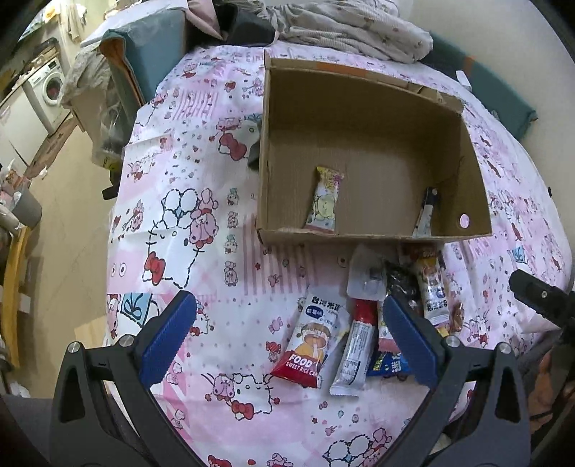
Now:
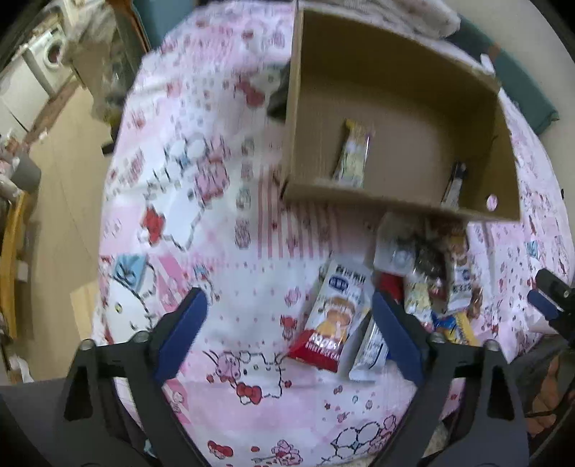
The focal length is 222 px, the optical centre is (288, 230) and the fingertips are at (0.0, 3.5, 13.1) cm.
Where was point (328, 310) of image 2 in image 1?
[305, 335]
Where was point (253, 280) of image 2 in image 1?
[241, 313]
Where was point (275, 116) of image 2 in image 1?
[254, 168]
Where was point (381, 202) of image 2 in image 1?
[351, 239]
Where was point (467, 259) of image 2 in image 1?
[441, 278]
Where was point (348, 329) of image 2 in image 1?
[324, 350]
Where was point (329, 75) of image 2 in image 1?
[301, 125]
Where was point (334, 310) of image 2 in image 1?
[310, 335]
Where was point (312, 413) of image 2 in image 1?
[302, 427]
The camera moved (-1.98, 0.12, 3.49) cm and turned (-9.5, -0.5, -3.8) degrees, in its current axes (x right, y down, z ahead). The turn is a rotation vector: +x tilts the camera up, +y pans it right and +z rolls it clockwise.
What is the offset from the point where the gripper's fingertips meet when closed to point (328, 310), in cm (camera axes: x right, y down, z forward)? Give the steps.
Match in image 1: (305, 335)
Lens distortion: small
Without the rotation = (305, 335) rotated by (9.5, 0.5, 3.8) degrees = (300, 294)
Parallax in x = 300 - 328 = -28 px
Pixels from centre = 300 - 288 = 12 px
Depth = (focal length · move right - pixels from centre · move ahead) / parallax = (222 · (-1.98) - 12 · 3.49) / (-28) = (-439.56 - 41.88) / (-28) = -481.44 / (-28) = 17.2 cm
Right of the camera ≈ 3.3 cm
Down from the camera ≈ 6.6 cm
From the fingertips = (right, down, depth) - fingertips = (3.3, 6.6, 17.2) - (0.0, 3.5, 13.1) = (3.3, 3.1, 4.1) cm
Is that point where the fingertips would close? no
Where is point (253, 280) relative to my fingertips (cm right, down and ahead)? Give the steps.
Match in image 1: (241, 313)
Lens distortion: too large to triangulate
Estimated depth ≈ 19.0 cm
Right of the camera ≈ -3.1 cm
Down from the camera ≈ 4.4 cm
From the fingertips = (right, down, depth) - fingertips = (-3.1, 4.4, 19.0) - (0.0, 3.5, 13.1) = (-3.1, 0.9, 5.9) cm
Is that point where the fingertips would close? no
